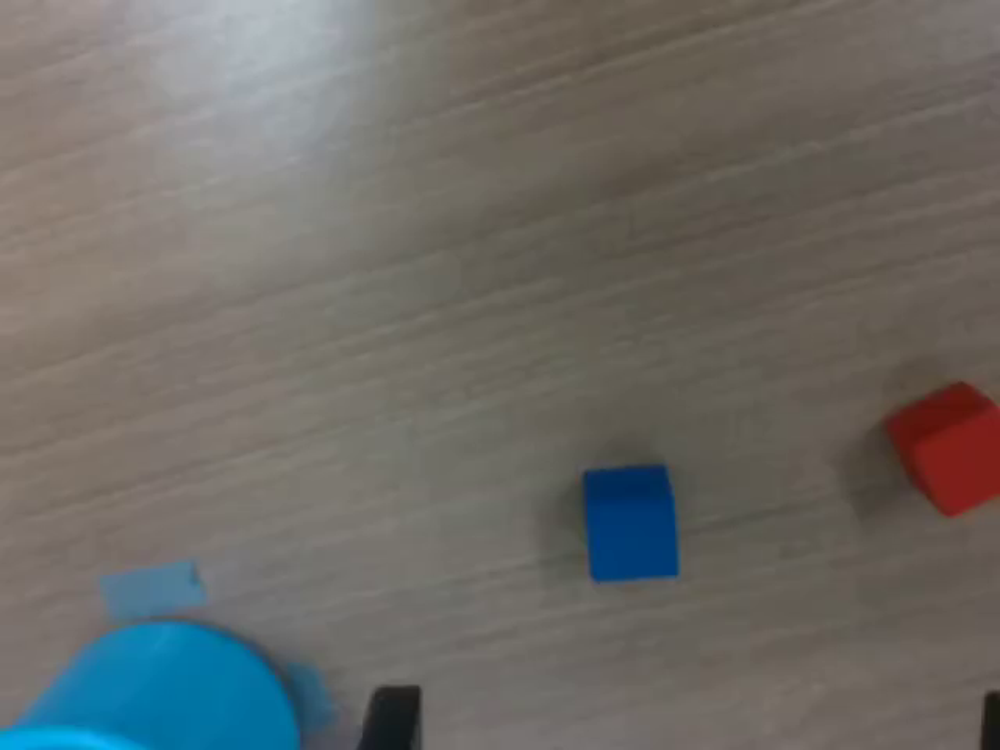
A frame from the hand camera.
**The blue cube at column 630, row 524: how wide (centimetres)? Return JSON.**
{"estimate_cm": 2.6}

**For my depth test, please say which of the blue cube at column 630, row 524 and the blue tape scrap is the farther object. Return JSON.**
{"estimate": "blue tape scrap"}

**So how long's the blue tape scrap (centimetres)? Return JSON.**
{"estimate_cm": 3.3}

**Judging by the image, how wide do you think the blue tape scrap is (centimetres)? Return JSON.**
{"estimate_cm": 1.7}

**From this vantage point, how far off is the red cube at column 947, row 447 (centimetres)? Return JSON.**
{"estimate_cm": 26.3}

**How long would a straight line from the blue cube at column 630, row 524 to the red cube at column 947, row 447 be (centimetres)? Return JSON.**
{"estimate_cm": 8.8}

